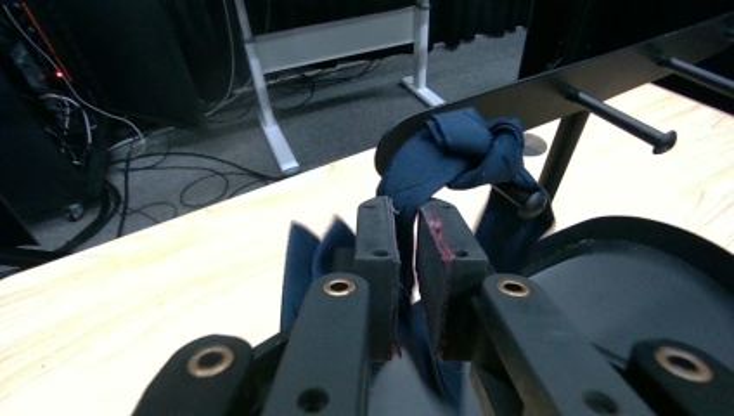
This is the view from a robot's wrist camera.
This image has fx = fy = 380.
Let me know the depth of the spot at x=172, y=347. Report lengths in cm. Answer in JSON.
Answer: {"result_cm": 27.9}
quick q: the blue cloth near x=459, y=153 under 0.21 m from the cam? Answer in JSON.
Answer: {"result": true}
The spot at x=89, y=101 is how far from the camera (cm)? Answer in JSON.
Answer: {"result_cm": 152.0}
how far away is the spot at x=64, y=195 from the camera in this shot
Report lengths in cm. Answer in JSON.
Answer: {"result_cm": 122.5}
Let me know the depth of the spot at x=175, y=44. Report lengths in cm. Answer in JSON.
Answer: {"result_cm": 122.9}
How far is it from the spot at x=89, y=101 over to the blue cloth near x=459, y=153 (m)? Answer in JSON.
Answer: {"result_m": 1.880}
